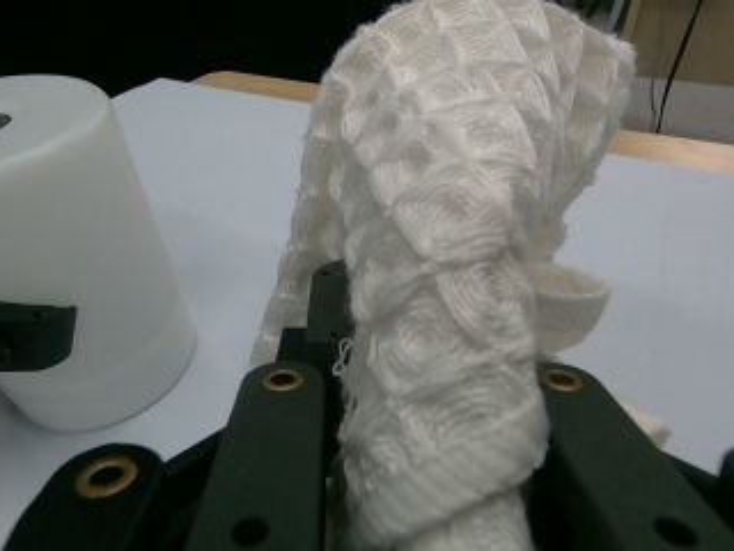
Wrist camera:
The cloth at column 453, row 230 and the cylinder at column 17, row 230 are 0.15 m apart.
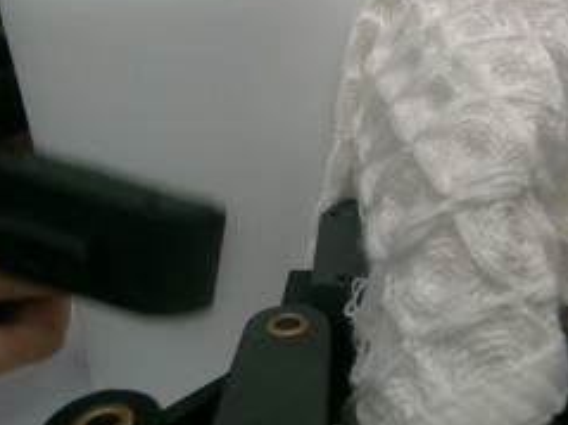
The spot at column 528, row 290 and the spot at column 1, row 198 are 0.09 m apart.
